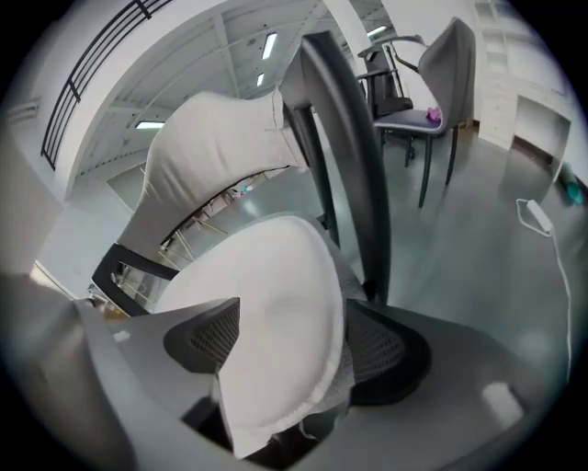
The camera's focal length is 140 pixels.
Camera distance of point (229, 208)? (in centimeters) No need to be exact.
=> 182 centimeters.
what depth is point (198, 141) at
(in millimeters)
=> Around 269 millimeters.
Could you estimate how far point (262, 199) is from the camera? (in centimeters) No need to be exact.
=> I'd estimate 150 centimeters.
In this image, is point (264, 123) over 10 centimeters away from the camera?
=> Yes.
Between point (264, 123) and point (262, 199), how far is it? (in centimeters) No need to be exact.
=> The distance is about 138 centimeters.
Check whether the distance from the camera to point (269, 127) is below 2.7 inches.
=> No.
